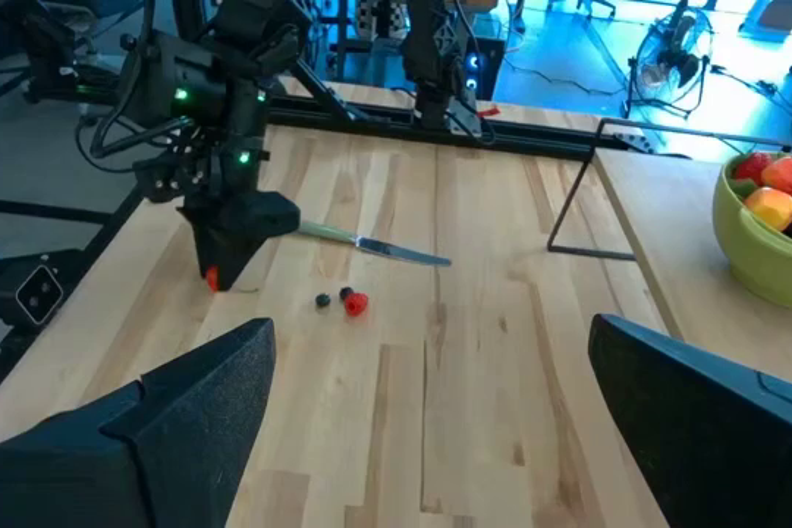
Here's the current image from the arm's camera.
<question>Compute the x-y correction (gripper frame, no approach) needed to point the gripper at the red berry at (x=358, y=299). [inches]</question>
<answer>left by 2.1 / down by 6.0</answer>
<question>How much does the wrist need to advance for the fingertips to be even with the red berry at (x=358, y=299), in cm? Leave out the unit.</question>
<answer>35.3</answer>
